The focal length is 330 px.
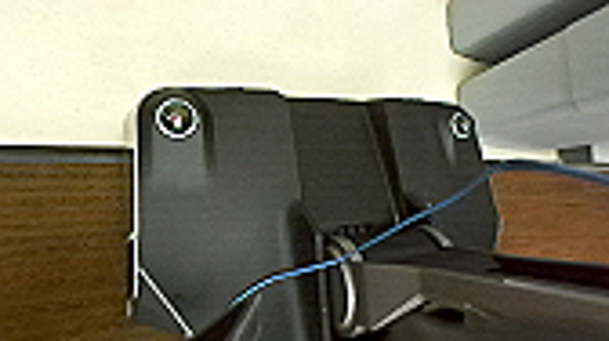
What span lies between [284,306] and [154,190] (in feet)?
0.750

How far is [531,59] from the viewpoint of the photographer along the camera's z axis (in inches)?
31.33

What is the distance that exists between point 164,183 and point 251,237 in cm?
13.6

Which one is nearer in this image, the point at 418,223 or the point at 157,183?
the point at 157,183

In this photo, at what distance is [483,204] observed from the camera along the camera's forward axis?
0.648 meters

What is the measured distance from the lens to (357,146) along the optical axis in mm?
604

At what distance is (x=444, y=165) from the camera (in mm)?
626

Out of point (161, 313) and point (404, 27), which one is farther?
point (404, 27)

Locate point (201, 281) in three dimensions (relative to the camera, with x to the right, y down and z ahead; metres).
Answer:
(-0.131, 0.140, 0.416)

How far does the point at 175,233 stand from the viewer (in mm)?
424

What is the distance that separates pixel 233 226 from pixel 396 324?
0.235m

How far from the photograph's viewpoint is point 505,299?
0.772 ft

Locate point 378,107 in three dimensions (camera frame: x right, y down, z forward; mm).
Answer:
(140, -120, 619)

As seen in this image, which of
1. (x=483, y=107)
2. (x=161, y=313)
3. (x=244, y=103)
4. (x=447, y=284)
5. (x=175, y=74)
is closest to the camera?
(x=447, y=284)

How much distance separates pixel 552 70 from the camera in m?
0.750

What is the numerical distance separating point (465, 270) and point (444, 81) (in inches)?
34.78

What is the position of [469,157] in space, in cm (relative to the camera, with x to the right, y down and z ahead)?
(33.2, -2.6, 66.1)

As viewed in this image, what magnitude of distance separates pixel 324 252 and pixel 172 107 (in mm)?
283

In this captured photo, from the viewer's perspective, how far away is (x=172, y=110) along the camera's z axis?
44.6 centimetres

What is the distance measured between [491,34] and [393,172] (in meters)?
0.644

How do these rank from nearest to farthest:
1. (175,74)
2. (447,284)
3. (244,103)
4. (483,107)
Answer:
(447,284), (244,103), (175,74), (483,107)

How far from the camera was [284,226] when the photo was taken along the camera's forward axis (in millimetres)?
465
